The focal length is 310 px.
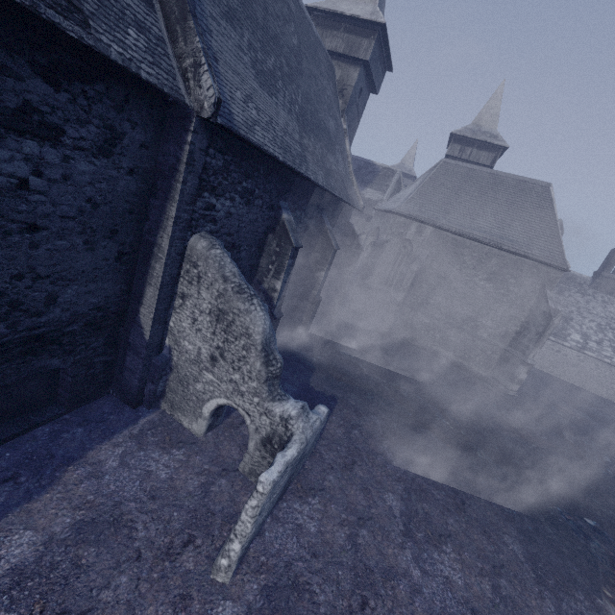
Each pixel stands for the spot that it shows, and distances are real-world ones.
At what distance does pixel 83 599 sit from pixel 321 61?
1875cm

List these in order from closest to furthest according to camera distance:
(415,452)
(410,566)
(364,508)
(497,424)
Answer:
1. (410,566)
2. (364,508)
3. (415,452)
4. (497,424)

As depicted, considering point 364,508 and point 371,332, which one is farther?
point 371,332

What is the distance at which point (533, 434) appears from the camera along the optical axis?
14.5m

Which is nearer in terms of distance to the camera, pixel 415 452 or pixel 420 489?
pixel 420 489

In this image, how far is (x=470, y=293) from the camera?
18812 mm

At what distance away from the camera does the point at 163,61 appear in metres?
5.28

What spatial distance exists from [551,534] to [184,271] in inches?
485

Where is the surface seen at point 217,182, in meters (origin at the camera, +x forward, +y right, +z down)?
(7.00, -2.05, -2.86)

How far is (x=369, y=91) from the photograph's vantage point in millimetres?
18734

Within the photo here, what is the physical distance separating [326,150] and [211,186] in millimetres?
8303

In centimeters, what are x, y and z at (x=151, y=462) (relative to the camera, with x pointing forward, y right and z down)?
(661, -336, 334)

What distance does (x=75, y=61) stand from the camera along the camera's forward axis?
14.3 ft

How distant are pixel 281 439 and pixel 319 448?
2699 mm

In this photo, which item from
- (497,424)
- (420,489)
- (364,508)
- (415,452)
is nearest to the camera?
(364,508)

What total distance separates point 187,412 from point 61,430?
254 cm

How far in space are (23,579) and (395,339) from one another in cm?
1926

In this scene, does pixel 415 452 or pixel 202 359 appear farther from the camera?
pixel 415 452

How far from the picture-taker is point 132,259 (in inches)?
265

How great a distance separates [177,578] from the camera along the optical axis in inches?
195

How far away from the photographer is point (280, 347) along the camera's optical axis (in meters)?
13.8

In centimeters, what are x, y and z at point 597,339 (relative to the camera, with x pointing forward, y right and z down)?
(2644, 2491, 277)

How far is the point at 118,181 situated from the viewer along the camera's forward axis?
566 centimetres
